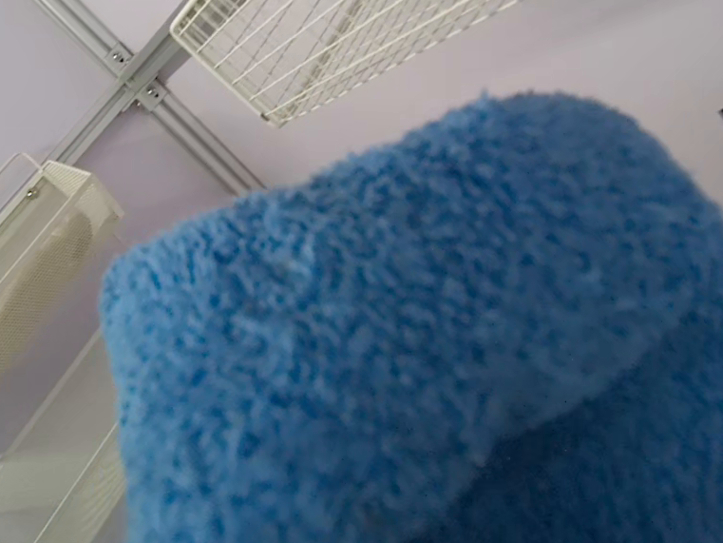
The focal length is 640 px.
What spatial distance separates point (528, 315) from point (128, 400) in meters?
0.041

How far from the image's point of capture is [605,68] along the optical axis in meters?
0.444

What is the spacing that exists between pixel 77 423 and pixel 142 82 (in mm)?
386

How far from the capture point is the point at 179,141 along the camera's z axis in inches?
32.12

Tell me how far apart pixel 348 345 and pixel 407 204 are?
1.5 centimetres

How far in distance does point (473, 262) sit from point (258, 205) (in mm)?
23

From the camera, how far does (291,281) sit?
65 mm

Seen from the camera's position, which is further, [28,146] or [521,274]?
[28,146]

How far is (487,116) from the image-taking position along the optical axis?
75 mm

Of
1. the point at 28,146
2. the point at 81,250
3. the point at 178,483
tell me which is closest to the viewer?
the point at 178,483

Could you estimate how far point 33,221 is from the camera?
68.9 centimetres

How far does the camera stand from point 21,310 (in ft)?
1.939

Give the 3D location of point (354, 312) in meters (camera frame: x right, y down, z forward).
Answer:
(-0.001, 0.003, 0.064)

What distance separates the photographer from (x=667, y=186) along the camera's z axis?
0.077 meters

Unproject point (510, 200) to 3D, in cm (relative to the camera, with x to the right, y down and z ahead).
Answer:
(1.5, -0.7, 7.0)

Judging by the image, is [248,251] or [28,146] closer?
[248,251]

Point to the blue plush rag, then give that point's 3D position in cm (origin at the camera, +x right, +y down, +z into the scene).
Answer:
(423, 421), at (0.5, 1.2, 6.5)

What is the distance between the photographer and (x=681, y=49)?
0.408m
